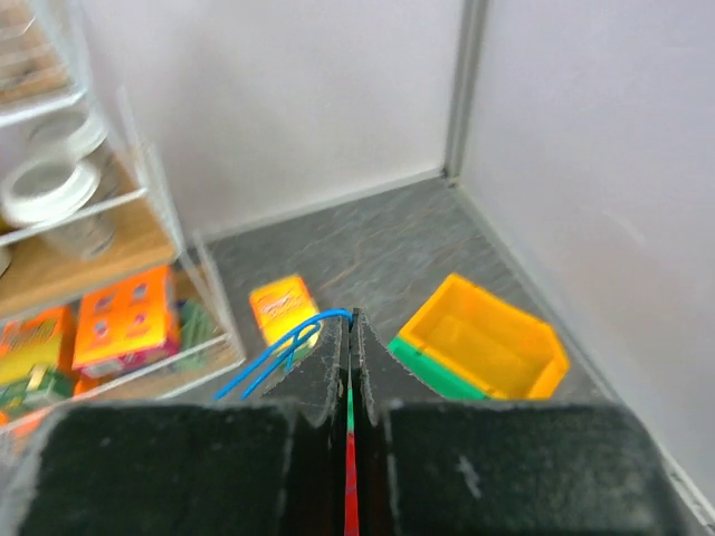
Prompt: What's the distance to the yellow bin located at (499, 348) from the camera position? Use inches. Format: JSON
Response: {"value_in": 22.9}

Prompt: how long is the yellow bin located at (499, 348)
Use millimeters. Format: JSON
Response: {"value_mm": 182}

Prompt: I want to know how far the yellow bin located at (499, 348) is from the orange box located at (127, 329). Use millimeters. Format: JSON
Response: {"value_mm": 465}

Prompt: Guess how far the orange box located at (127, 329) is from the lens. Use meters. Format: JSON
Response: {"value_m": 0.502}

